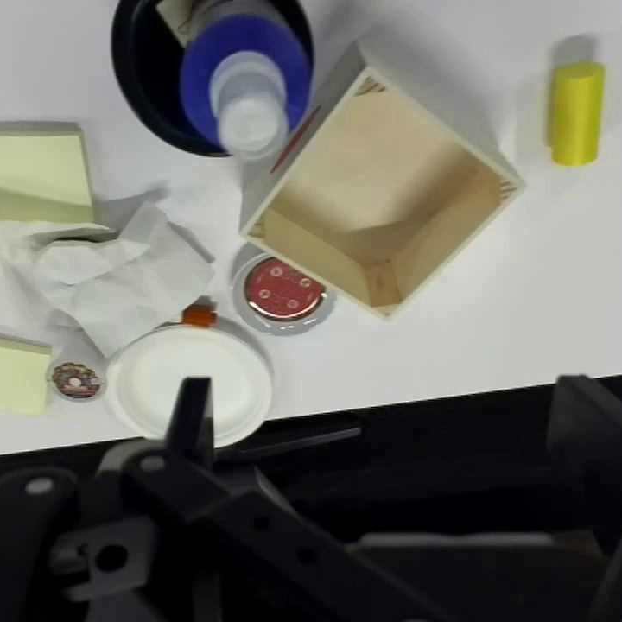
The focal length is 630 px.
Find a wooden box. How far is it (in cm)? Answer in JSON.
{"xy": [389, 180], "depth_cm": 46.7}
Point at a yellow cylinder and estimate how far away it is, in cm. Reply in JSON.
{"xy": [581, 76], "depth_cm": 40.1}
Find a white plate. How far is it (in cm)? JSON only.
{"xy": [178, 352], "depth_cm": 56.5}
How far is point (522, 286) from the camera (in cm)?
53.1
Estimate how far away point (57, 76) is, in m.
0.422
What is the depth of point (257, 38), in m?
0.236
